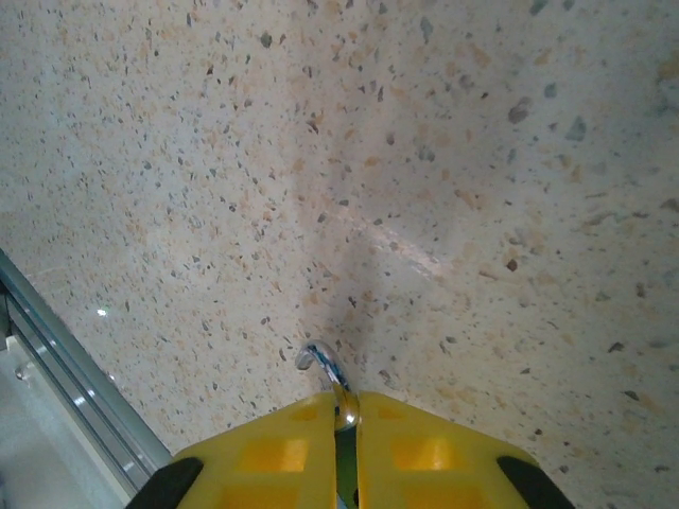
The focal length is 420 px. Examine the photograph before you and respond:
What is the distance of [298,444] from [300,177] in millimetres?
62

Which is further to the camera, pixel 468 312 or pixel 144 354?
pixel 144 354

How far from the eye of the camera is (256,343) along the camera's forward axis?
13.4 cm

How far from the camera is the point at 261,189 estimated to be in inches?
4.48

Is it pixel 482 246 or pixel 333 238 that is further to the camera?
pixel 333 238

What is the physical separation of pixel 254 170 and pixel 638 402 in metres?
0.10

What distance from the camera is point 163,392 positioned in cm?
18.6

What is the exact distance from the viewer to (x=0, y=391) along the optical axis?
37.5 cm

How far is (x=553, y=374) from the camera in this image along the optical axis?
7.9cm

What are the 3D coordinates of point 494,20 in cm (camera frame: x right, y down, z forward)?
(2.6, -4.0, 6.9)

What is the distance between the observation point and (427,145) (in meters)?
0.08

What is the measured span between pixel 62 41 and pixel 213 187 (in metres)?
0.10

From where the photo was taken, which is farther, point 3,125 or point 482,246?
point 3,125

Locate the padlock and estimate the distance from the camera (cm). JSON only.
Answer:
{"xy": [323, 366], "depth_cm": 11.1}

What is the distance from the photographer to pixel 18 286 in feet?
0.94

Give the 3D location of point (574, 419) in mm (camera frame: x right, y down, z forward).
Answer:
(45, 31, 79)

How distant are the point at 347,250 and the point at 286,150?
0.03 metres

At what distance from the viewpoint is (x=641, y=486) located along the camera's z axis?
75mm
